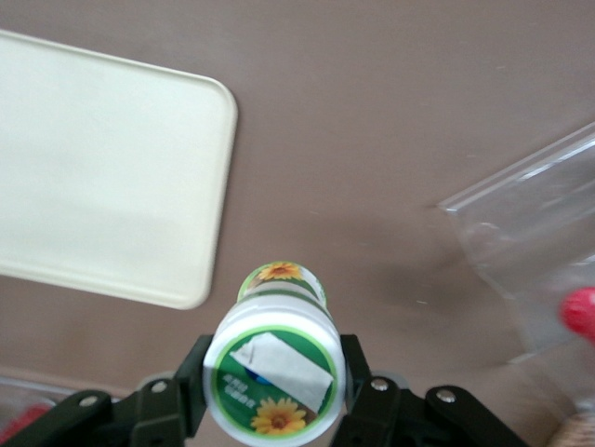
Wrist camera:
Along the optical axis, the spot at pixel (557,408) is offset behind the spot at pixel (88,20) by 11.2 cm.
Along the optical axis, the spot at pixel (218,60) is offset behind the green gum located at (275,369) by 24.9 cm.
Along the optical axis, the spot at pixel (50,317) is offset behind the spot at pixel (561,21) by 8.1 cm.
